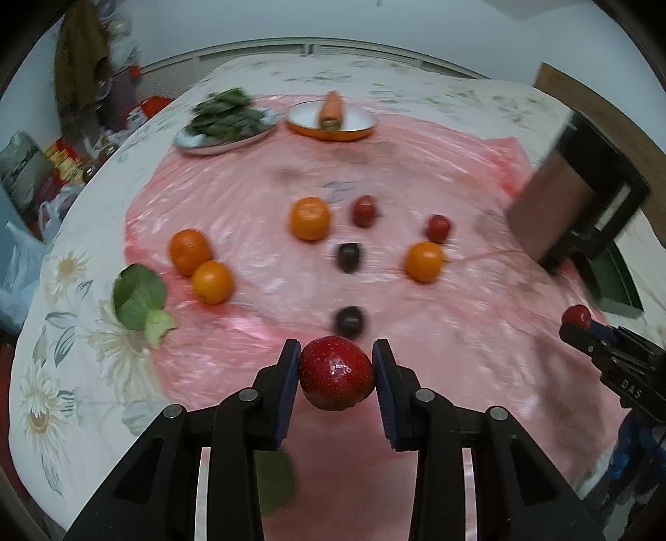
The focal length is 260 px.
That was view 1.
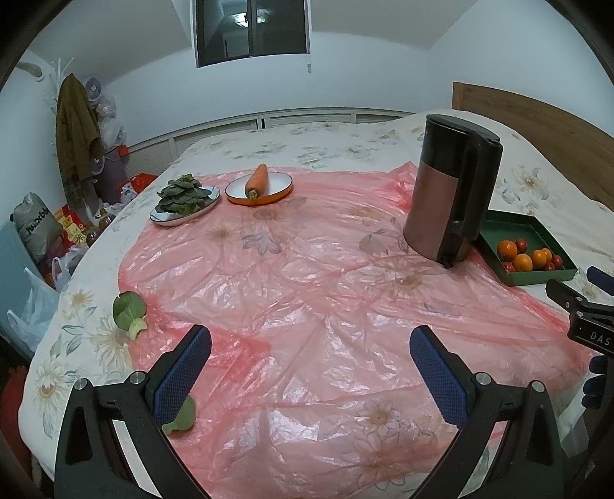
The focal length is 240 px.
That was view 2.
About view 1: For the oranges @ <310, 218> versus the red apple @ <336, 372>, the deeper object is the oranges.
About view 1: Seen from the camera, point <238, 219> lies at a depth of 25 centimeters.
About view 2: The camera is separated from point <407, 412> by 17 centimeters.
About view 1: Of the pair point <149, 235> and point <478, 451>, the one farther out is point <149, 235>.
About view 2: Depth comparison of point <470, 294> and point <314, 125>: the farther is point <314, 125>.
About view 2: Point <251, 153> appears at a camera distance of 87 centimeters.
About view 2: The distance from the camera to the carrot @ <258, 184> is 51 centimeters.
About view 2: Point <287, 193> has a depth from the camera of 55 centimeters.
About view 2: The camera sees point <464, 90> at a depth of 115 centimeters.
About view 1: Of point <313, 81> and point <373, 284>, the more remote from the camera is point <313, 81>.
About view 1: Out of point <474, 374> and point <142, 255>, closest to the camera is point <474, 374>.
